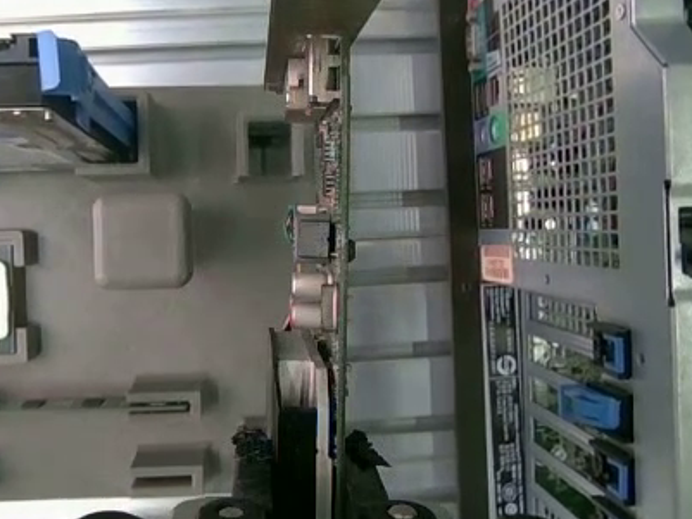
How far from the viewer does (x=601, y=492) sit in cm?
24.7

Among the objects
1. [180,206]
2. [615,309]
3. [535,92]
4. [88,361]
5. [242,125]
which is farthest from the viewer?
[88,361]

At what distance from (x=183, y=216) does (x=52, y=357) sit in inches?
6.84

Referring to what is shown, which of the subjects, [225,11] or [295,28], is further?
[225,11]

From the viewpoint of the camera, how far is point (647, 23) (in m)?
0.211

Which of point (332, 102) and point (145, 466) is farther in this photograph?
point (145, 466)

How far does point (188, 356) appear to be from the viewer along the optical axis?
34.3 cm

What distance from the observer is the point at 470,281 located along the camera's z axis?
0.350m

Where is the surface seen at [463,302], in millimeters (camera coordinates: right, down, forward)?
(58, 22, 351)

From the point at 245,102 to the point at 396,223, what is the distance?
0.328ft

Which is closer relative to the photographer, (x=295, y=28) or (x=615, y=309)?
(x=295, y=28)

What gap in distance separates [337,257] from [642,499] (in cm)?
14.1

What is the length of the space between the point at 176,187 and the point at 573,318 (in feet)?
0.638

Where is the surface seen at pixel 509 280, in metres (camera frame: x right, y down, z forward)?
(0.073, 0.009, 0.318)

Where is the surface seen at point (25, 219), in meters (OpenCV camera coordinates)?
(-0.161, -0.020, 0.325)

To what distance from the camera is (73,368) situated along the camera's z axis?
1.090ft

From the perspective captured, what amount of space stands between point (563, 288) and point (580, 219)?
3.0 centimetres

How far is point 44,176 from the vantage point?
0.325 m

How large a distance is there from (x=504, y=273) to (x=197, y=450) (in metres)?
0.174

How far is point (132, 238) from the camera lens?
199mm

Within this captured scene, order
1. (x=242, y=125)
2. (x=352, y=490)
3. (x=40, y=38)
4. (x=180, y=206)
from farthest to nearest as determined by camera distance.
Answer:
1. (x=242, y=125)
2. (x=180, y=206)
3. (x=40, y=38)
4. (x=352, y=490)

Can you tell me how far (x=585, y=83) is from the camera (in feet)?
0.790

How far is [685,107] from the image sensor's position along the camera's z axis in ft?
0.652
